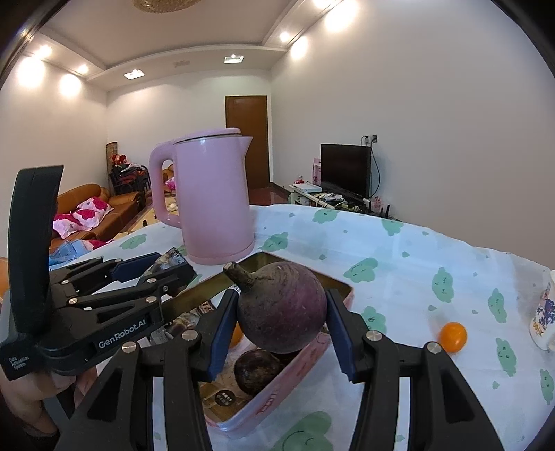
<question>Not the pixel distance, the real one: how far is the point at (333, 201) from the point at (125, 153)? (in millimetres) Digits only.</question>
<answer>4073</answer>
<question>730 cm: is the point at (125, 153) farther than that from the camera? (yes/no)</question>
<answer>No</answer>
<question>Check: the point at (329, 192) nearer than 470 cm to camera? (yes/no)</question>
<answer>Yes</answer>
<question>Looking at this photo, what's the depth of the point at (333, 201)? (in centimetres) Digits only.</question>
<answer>185.6</answer>
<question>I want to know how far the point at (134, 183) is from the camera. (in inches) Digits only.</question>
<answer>120.5</answer>
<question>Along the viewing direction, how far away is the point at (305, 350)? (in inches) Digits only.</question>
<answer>6.0</answer>
